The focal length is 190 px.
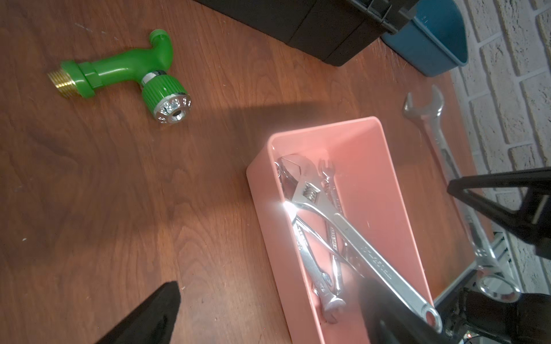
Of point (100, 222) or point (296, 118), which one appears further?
point (296, 118)

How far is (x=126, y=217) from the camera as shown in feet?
0.58

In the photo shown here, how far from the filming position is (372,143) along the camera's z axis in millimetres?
239

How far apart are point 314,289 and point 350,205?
12.0cm

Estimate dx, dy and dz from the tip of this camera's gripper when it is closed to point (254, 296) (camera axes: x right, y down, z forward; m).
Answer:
(-0.020, 0.079, 0.122)

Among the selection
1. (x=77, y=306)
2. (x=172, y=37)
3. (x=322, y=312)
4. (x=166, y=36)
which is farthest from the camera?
(x=322, y=312)

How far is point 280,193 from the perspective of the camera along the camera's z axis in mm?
157

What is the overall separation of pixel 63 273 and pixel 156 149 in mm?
118

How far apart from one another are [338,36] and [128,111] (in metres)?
0.27

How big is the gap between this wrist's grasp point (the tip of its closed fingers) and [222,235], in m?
0.13

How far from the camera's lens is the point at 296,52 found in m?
0.30

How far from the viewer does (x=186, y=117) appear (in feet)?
0.70

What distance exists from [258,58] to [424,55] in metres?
0.40

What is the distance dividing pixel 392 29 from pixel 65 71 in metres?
0.34

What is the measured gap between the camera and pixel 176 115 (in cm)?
19.0

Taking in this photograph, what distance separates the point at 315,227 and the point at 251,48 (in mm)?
246

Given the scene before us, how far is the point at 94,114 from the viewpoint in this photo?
0.18 meters

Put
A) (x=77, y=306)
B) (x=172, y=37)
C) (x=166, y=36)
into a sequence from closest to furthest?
(x=77, y=306) → (x=166, y=36) → (x=172, y=37)

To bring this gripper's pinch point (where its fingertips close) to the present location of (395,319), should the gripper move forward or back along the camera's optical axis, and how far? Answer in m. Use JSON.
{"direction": "back", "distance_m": 0.026}

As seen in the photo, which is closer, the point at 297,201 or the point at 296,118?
the point at 297,201

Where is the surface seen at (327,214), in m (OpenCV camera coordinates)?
(0.069, 0.048, 0.242)

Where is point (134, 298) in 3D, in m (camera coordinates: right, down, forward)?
(-0.123, 0.103, 0.171)

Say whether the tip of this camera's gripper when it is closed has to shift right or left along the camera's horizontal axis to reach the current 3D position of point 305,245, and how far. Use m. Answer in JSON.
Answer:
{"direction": "right", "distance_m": 0.043}

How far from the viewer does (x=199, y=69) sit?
22.7 cm

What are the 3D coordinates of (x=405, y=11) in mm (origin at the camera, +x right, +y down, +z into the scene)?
(157, -181, 228)

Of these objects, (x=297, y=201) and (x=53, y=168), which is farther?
(x=297, y=201)

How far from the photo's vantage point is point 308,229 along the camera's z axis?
0.838ft
